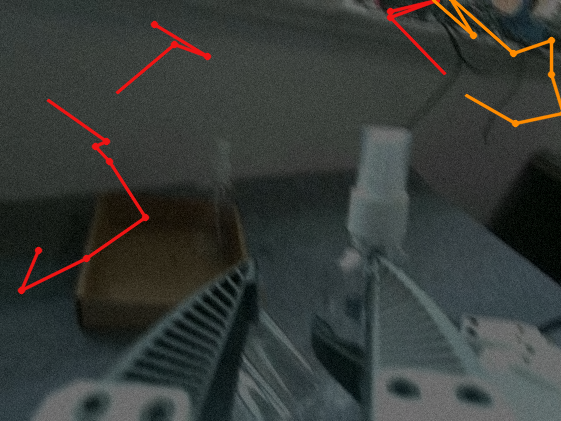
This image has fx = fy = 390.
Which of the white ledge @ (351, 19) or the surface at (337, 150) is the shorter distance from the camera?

white ledge @ (351, 19)

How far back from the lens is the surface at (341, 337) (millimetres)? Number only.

177

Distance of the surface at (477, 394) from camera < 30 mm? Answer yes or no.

no

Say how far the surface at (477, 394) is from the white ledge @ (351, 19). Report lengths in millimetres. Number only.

519

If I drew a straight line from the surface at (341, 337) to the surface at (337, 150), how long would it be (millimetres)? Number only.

523

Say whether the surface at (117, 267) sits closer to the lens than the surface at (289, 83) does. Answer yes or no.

yes

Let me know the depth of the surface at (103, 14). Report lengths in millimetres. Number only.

386

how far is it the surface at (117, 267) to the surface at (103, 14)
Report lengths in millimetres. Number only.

248

